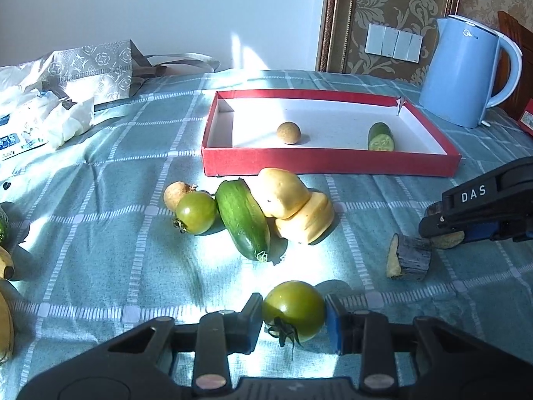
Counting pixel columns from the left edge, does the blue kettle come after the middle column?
yes
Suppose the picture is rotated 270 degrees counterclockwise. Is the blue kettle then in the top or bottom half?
bottom
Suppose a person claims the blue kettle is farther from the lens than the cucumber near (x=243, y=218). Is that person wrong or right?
right
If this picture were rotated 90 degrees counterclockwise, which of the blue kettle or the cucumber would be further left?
the blue kettle
